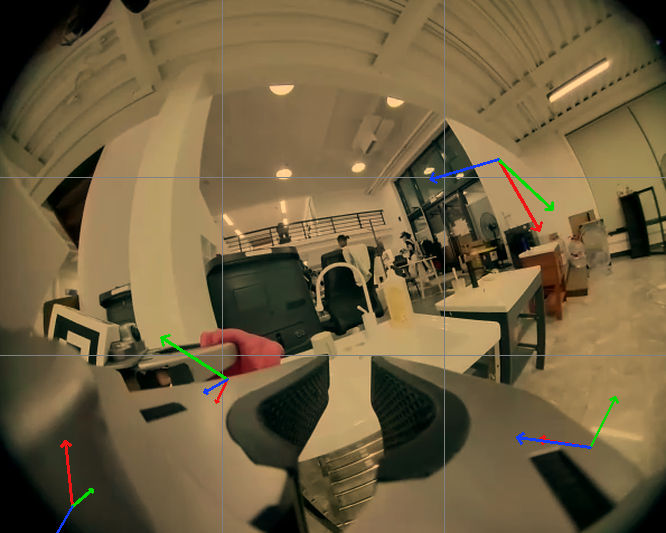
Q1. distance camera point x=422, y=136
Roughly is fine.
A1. About 4.3 meters.

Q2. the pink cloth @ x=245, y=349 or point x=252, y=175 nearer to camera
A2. The pink cloth @ x=245, y=349.

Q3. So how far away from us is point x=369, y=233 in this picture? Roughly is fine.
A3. About 6.5 meters.

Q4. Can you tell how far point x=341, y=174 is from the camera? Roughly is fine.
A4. About 6.4 meters.

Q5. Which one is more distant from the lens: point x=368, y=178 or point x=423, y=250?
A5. Point x=368, y=178.

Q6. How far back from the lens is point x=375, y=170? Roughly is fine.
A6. About 6.5 meters.

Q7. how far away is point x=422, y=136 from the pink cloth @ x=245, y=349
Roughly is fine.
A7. About 6.7 meters.

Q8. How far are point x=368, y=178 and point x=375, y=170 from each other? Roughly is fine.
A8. About 0.5 meters.

